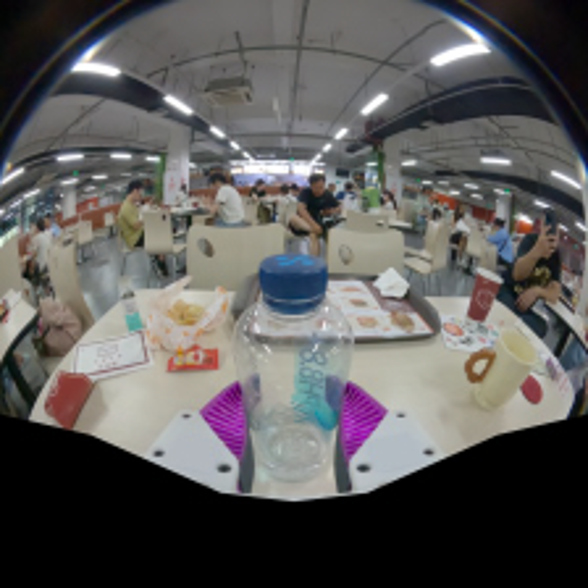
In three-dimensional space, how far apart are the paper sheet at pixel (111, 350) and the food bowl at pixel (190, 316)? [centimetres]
17.2 cm.
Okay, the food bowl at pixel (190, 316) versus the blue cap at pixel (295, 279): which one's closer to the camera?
The blue cap.
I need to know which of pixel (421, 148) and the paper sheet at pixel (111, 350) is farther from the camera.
Pixel (421, 148).
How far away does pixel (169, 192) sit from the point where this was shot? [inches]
216.0 in.
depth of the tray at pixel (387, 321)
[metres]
0.434 m.
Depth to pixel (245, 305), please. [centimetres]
43.2 cm.
